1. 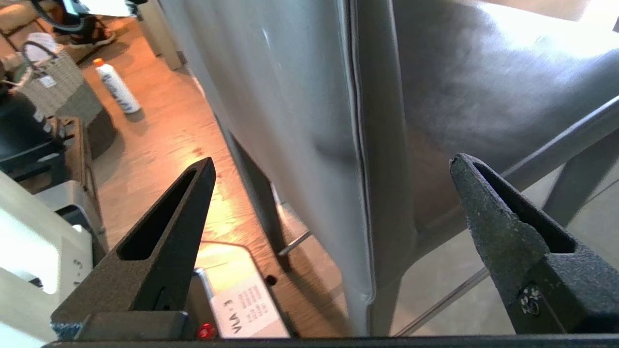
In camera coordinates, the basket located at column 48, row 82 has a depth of one hundred fourteen centimetres.
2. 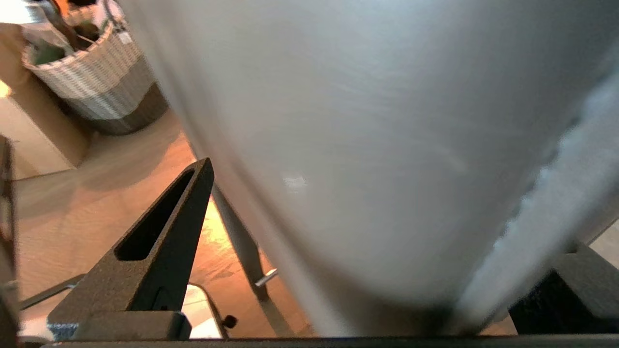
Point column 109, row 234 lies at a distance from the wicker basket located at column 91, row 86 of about fifty-two centimetres.
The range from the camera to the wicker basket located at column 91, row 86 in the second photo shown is one hundred seven centimetres.
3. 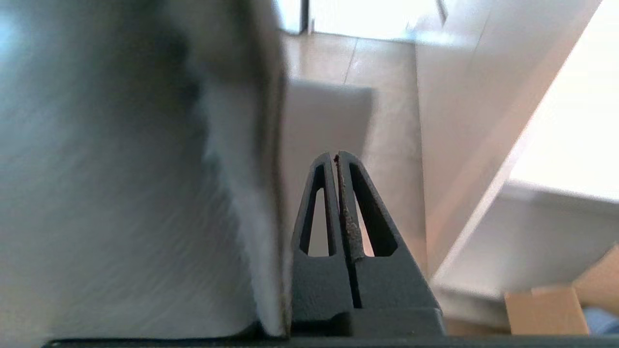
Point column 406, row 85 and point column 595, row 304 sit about ninety centimetres from each other.
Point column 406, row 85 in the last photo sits one hundred twenty-two centimetres from the camera.
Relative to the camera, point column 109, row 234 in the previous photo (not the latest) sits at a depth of ninety-eight centimetres.
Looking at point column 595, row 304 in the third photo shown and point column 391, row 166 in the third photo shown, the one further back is point column 391, row 166 in the third photo shown.
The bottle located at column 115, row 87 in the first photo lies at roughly one hundred forty-eight centimetres from the camera.
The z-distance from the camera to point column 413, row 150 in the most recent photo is one hundred centimetres.
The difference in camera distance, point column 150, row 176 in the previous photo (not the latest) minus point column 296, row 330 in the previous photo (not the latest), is forty-one centimetres.
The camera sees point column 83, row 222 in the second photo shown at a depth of one hundred two centimetres.
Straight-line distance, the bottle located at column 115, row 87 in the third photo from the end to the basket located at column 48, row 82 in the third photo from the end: thirty-five centimetres.
